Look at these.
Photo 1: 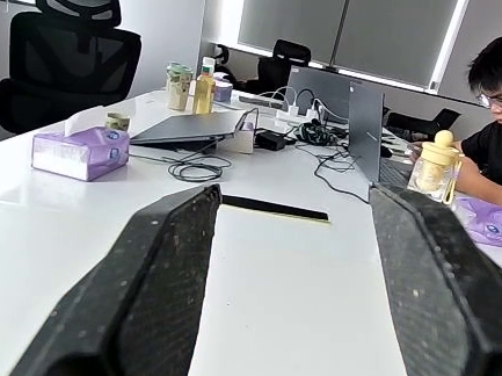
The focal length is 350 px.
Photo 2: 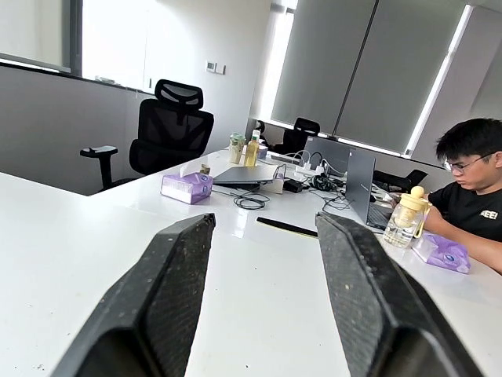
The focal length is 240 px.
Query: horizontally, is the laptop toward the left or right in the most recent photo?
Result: right
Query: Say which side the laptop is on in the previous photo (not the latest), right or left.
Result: right
